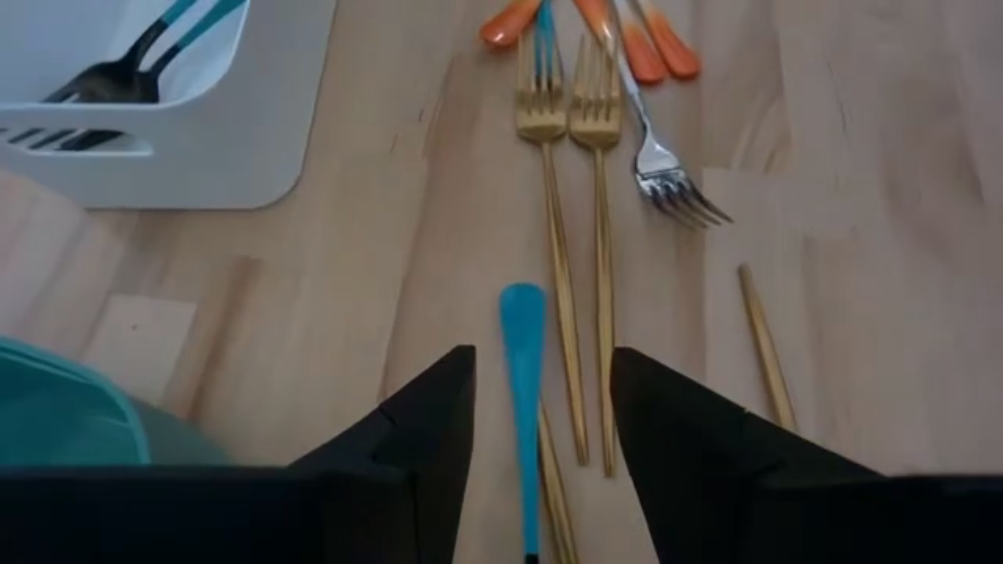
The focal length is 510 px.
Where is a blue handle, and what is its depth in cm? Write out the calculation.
Location: (524, 298)
Opposite edges: (522, 284), (522, 502)
Span in the image = 502 - 284 = 218 px
Actual span ~ 9.2 cm
Distance = focal length * actual span / span in the image = 510 * 9.2 / 218 = 21.5 cm
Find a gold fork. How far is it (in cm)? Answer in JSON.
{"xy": [597, 102], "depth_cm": 27.1}
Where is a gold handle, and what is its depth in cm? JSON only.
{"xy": [555, 221], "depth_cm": 24.5}
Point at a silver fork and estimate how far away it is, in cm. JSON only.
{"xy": [666, 187], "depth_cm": 25.3}
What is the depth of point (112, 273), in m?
0.24
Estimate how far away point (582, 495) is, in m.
0.20
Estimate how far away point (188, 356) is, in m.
0.22
